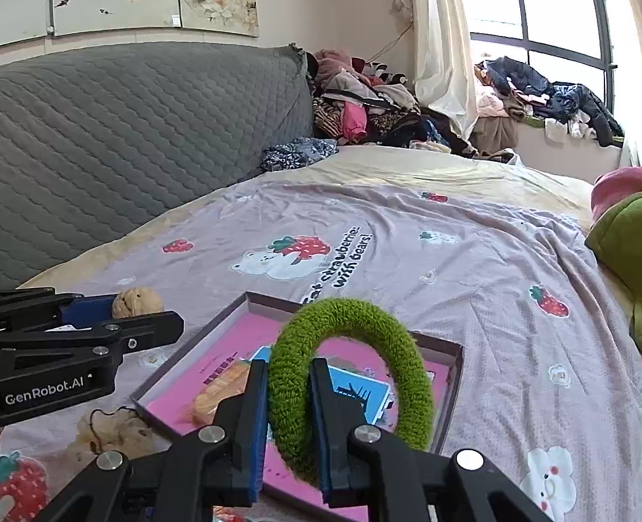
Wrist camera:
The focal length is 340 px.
Question: Give me the depth of the spot at pixel 138,308. A rough figure will do.
Answer: around 6 inches

Question: Find the distance between the spot at pixel 241,456 and the camera. A rough figure will do.
Answer: around 3 inches

Question: What's the depth of the spot at pixel 86,376 in this frame? A rough figure will do.
Answer: around 4 inches

